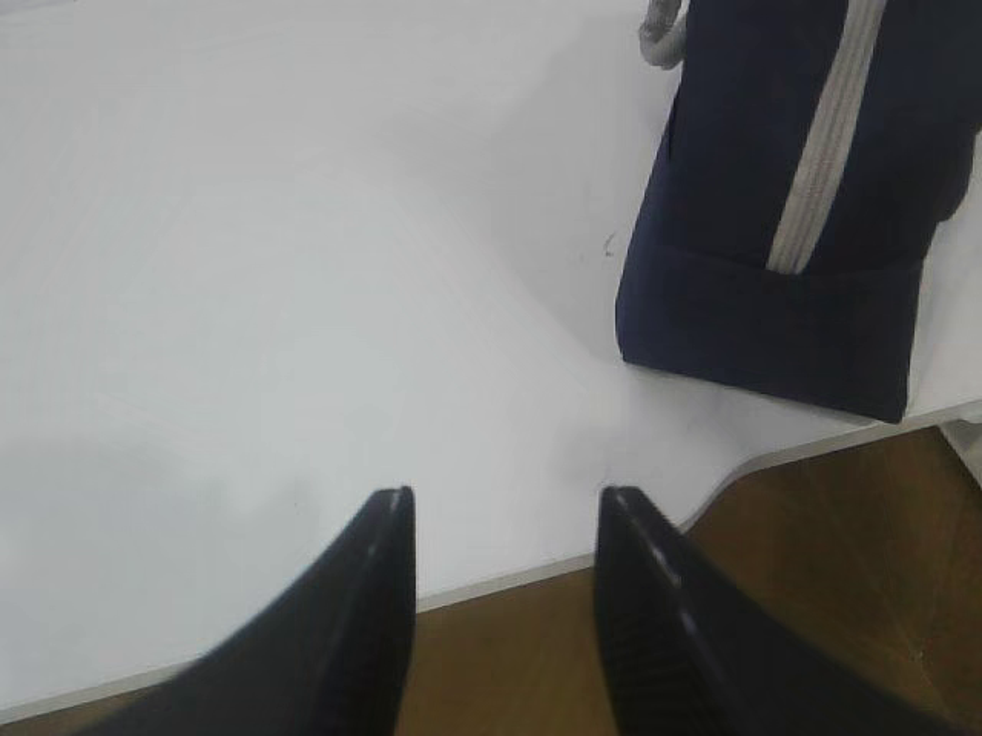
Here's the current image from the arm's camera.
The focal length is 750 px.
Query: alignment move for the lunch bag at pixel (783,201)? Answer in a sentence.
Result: You point straight at the lunch bag at pixel (783,201) after moving 10.5 cm to the right and 2.1 cm up.
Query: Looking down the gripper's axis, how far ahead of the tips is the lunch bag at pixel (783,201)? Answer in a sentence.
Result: Only counting the approach direction, the lunch bag at pixel (783,201) is forward of the fingertip plane by 18.1 cm.
